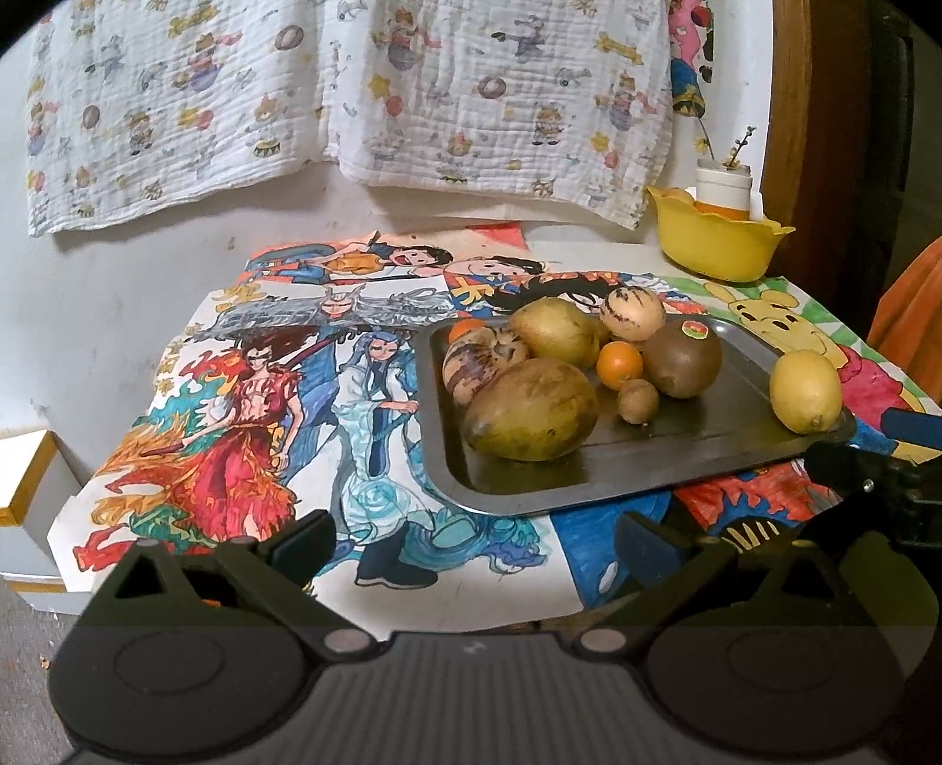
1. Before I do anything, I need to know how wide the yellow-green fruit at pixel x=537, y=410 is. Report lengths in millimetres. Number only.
62
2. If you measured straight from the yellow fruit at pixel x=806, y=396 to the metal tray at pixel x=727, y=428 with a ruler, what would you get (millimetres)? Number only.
60
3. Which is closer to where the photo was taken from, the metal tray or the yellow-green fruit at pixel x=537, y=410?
yellow-green fruit
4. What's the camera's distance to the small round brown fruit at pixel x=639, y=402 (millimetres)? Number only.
246
